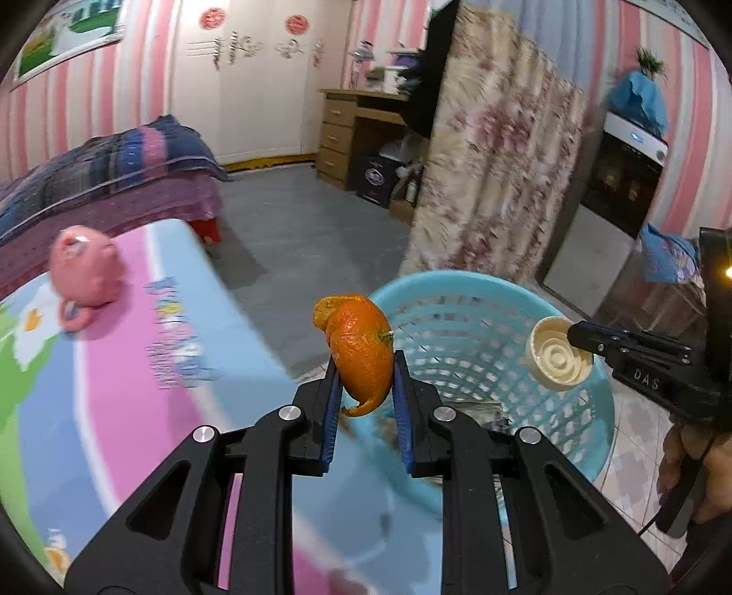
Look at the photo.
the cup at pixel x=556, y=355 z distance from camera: 6.8 in
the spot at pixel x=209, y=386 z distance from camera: 6.5 in
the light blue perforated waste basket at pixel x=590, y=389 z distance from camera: 7.8 in
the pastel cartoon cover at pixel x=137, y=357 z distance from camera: 6.4 in
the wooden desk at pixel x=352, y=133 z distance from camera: 65.7 in
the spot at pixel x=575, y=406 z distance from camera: 8.2 in
